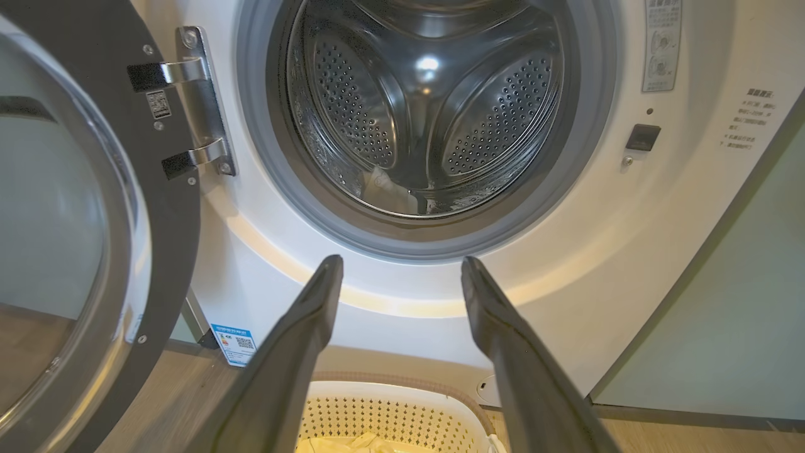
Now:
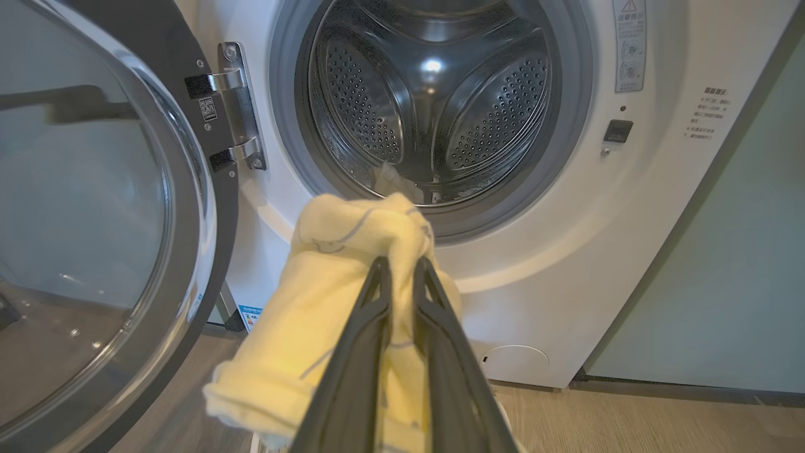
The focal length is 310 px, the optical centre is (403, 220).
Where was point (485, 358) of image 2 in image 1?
[484, 385]
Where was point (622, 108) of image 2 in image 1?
[649, 111]
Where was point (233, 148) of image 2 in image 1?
[193, 151]
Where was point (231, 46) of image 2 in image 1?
[191, 32]
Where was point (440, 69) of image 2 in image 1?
[437, 68]
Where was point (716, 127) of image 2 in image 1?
[757, 135]
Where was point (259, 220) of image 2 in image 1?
[229, 232]
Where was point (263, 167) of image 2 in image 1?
[232, 172]
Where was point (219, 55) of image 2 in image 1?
[176, 40]
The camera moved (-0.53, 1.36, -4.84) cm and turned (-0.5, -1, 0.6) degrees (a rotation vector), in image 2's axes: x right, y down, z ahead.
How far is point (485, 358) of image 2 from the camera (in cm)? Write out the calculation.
In image 1: (484, 385)
Lens distortion: small
Corrected for the turn = (484, 385) rotated by (0.5, 1, -0.6) degrees = (491, 381)
Shift in y = 381 - 358 = 23 px
Pixels from centre = 381 - 220 = 161 px
Depth = (focal length · move down - pixels from centre · move ahead) / shift = (310 · 1.36 - 161 · (-4.84)) / 23 = (421.6 - (-779.24)) / 23 = 1200.84 / 23 = 52.2 cm
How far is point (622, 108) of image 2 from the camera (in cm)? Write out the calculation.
In image 1: (649, 111)
Lens distortion: too large to triangulate
Estimated depth ≈ 29.0 cm
